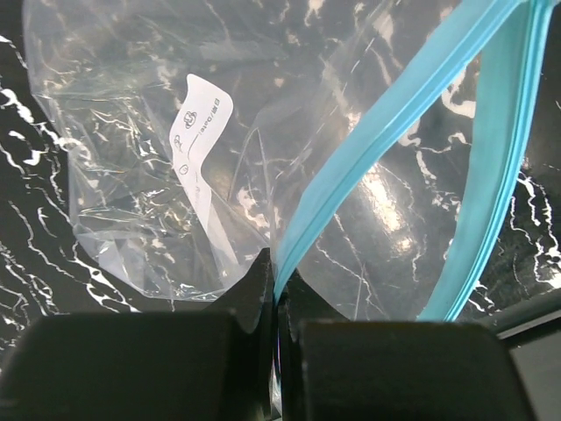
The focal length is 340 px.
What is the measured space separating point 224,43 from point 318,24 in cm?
6.6

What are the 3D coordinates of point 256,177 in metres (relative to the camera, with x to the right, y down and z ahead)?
(-0.020, -0.028, 0.271)

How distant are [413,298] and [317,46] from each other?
0.217 meters

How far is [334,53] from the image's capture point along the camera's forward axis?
0.238 metres

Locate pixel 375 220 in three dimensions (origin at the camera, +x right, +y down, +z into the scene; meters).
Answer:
(0.075, 0.006, 0.274)

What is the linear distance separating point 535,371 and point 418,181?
0.215 meters

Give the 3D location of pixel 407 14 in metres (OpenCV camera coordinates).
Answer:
(0.085, -0.134, 0.228)

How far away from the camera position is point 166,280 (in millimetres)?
302

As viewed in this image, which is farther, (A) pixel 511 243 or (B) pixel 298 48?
(A) pixel 511 243

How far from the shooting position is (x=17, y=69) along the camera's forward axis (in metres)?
0.251

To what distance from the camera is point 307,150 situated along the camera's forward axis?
10.25 inches

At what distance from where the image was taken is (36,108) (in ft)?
0.851

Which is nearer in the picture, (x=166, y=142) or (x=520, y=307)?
(x=166, y=142)

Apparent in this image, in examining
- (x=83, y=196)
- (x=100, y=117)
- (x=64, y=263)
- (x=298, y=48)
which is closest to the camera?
(x=298, y=48)

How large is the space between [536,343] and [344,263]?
0.623 feet

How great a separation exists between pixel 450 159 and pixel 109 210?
0.276m

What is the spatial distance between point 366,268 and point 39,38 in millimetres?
304

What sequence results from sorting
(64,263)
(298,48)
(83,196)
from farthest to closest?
1. (64,263)
2. (83,196)
3. (298,48)

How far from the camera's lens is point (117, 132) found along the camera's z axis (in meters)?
0.262

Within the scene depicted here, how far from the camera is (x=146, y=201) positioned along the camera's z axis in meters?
0.280

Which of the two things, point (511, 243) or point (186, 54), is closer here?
point (186, 54)

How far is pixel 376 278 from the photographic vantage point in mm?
290

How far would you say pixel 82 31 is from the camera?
0.241 meters
